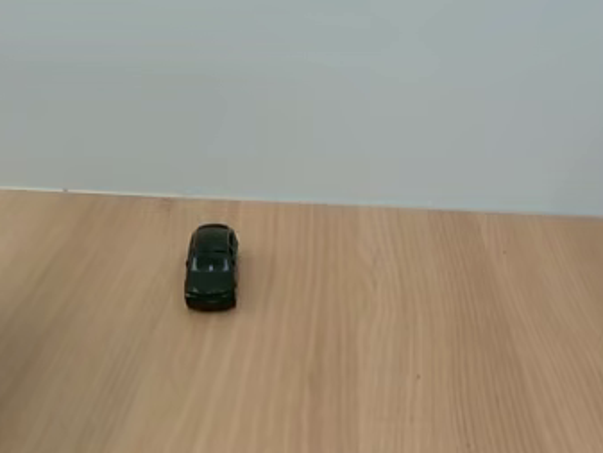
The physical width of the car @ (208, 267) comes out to 0.027 m.
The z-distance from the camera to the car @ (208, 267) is 0.377 m.
